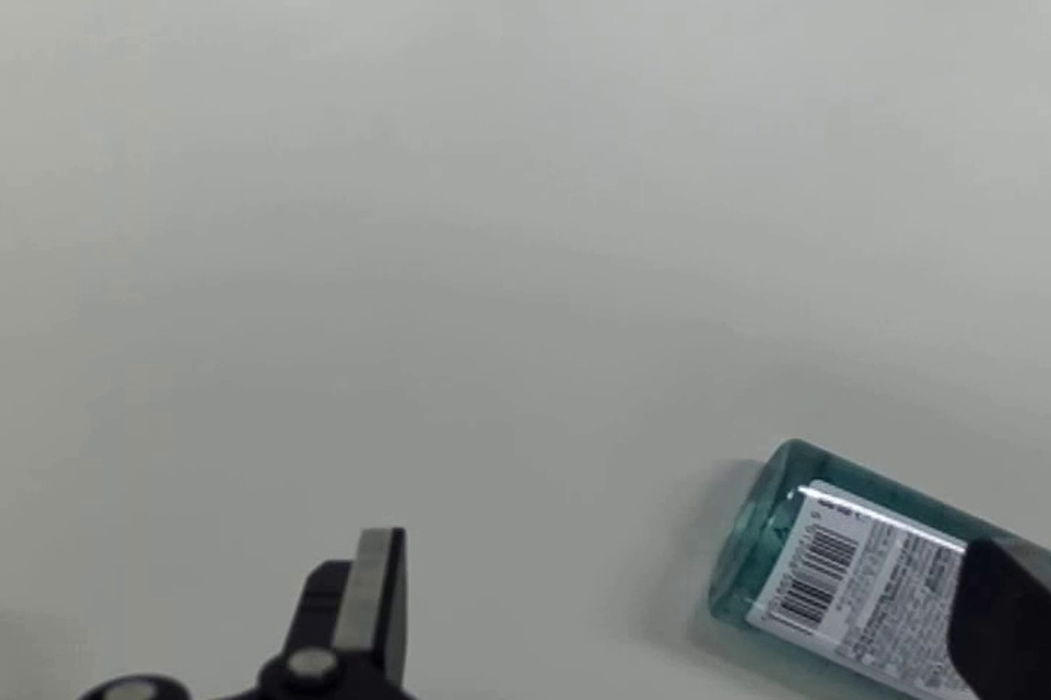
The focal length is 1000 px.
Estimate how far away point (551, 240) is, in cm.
27.0
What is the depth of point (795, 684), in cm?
27.0
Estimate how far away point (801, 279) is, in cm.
26.5
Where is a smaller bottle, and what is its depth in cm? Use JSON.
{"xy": [844, 547], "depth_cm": 23.8}
